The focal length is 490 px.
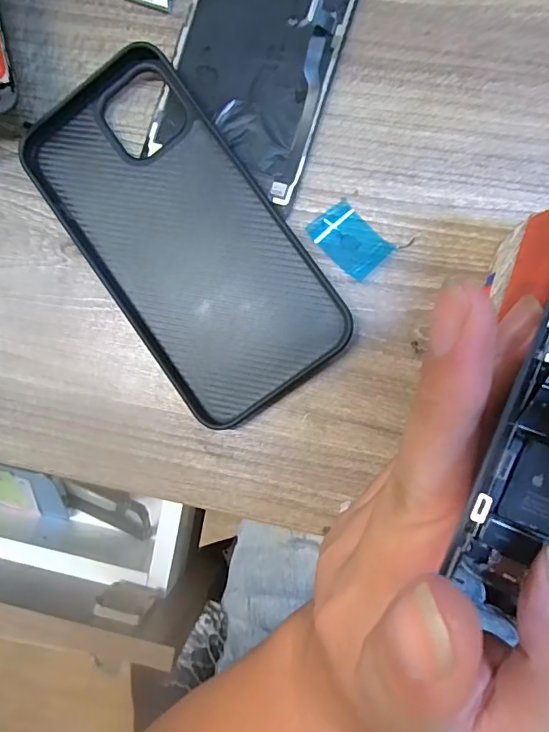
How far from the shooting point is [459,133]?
8.59 inches

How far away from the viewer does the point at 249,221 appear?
22.3 centimetres

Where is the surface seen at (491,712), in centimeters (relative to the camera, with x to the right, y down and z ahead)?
(6.6, 10.6, 15.0)

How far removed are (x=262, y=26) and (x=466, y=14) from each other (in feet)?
0.299

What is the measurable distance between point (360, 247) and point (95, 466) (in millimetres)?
159

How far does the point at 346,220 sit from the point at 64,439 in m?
0.166

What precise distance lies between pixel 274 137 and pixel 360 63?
5.1 centimetres

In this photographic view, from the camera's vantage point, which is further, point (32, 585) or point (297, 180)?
point (32, 585)

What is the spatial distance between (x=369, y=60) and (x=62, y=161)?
14.8cm

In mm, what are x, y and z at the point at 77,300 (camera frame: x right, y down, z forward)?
(-93, -31, 231)

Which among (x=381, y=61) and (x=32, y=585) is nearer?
(x=381, y=61)

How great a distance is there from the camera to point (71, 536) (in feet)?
1.515

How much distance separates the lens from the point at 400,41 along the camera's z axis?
22.1 centimetres

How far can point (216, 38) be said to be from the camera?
0.743ft

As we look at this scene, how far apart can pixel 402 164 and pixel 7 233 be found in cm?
18.8

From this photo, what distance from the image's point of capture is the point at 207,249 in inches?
8.84

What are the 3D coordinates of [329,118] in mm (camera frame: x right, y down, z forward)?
(25, -113, 223)

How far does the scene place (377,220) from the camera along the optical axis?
8.66 inches

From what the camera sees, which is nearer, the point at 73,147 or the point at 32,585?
the point at 73,147

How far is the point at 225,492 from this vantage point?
22.3cm

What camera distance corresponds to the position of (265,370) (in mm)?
222
